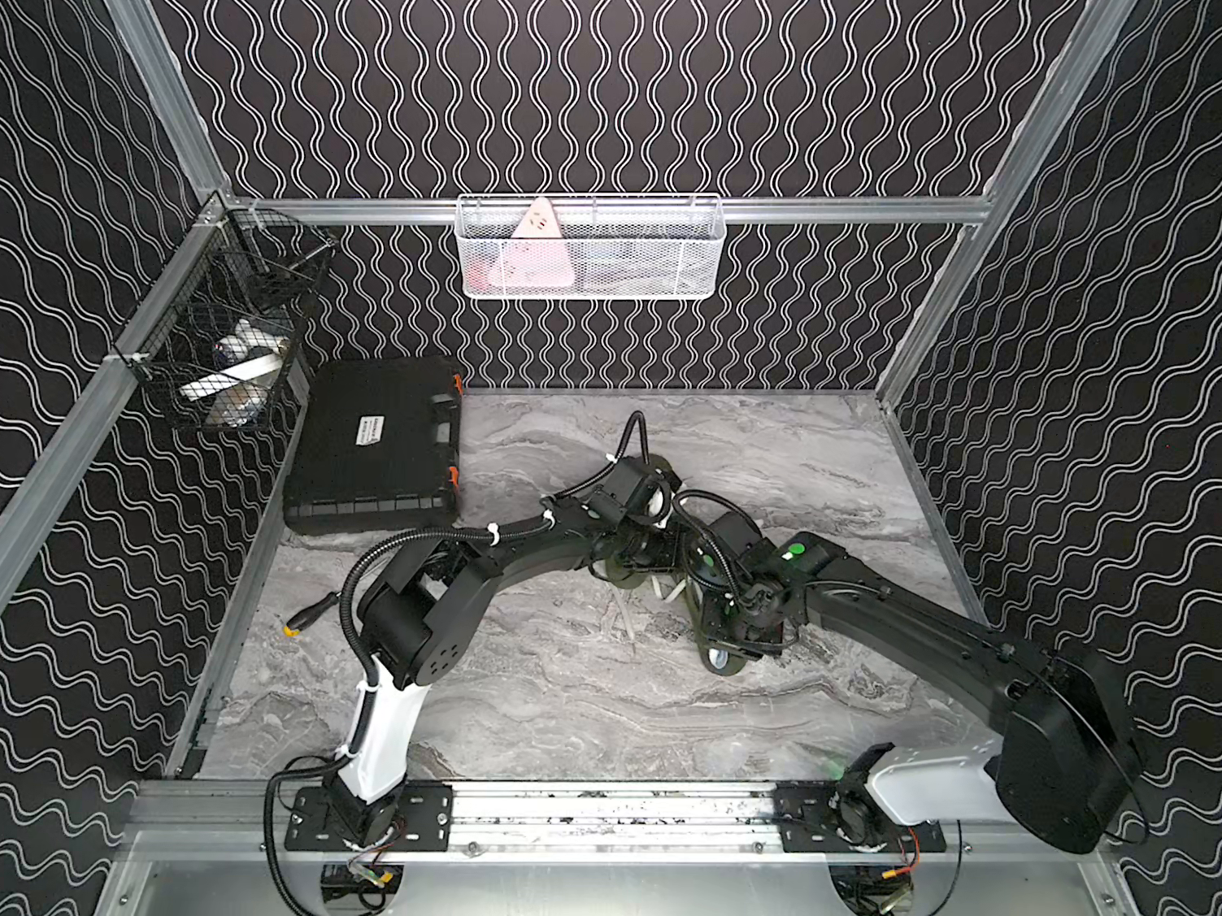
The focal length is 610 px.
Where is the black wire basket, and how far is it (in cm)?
(219, 341), 85.6 cm
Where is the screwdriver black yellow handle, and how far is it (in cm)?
(304, 615), 91.5 cm
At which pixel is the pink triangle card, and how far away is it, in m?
(517, 262), 0.897 m
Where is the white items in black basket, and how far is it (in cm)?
(246, 361), 76.1 cm
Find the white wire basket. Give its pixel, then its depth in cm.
(634, 255), 96.6 cm
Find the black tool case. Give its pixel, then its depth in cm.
(378, 444), 105.4 cm
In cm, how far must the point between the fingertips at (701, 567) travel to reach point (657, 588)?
9.0
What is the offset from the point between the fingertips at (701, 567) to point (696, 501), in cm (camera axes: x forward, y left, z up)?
-6.1, 2.0, 10.3
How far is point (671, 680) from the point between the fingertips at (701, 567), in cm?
16.7
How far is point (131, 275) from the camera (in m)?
0.77
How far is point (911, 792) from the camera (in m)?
0.60
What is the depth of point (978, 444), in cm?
98.4
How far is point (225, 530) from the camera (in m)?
0.98
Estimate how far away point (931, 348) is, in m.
1.13
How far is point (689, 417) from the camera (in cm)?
119.4
